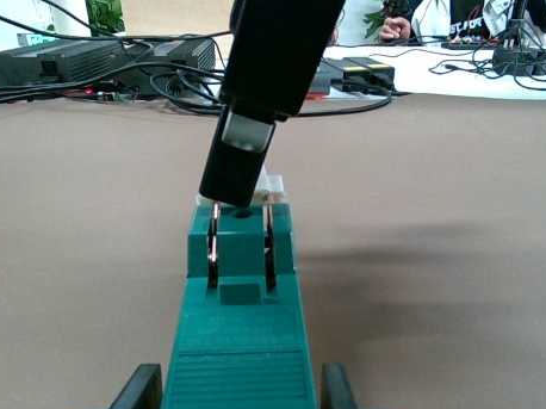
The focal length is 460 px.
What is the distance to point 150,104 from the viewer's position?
59.5cm

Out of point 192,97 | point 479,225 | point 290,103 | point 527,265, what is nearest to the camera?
point 290,103

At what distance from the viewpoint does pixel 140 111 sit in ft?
1.849

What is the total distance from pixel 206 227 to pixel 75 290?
0.090 m

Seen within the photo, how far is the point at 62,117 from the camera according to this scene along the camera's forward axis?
0.543m

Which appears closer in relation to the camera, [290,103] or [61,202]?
[290,103]

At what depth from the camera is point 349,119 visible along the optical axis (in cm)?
52.0

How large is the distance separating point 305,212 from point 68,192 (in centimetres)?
17.6

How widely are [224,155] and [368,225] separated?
0.431 ft

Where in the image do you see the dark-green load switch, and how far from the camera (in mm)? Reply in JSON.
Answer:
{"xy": [237, 359], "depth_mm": 139}

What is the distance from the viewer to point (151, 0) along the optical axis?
104.2 cm

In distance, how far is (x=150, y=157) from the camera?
15.98 inches

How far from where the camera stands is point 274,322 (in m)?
0.154

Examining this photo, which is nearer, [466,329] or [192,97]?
[466,329]

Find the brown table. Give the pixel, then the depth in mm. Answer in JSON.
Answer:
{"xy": [489, 252], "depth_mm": 253}

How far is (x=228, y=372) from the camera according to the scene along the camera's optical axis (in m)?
0.134

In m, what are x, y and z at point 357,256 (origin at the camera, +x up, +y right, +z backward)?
(-0.029, 0.046, -0.251)

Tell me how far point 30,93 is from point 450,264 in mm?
581

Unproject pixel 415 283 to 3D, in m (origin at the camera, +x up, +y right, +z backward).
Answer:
(-0.039, 0.071, -0.227)
